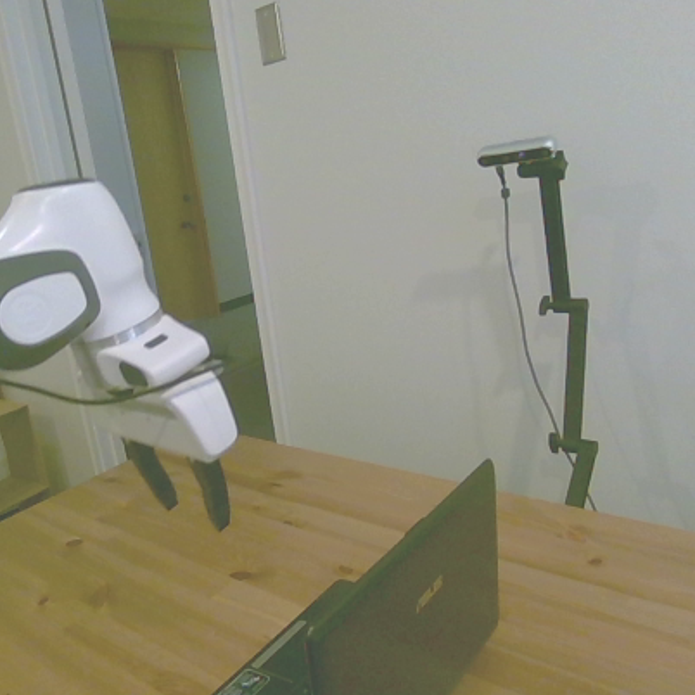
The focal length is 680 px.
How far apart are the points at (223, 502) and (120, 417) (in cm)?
13.2
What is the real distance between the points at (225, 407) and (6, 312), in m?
0.195
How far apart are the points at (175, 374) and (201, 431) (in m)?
0.054
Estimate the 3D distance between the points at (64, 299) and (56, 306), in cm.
0.9
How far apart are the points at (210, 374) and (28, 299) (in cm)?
16.2
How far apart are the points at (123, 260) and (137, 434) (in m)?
0.181
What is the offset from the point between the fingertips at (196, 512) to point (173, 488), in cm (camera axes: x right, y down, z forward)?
-2.8, -2.0, 2.6
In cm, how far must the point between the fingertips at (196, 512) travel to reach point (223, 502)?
5.7
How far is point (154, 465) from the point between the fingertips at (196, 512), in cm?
6.5
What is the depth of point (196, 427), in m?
0.576
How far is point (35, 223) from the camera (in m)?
0.535
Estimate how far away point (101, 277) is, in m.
0.564
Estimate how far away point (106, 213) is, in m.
0.567
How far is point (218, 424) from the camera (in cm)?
59.1
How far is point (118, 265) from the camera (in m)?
0.573
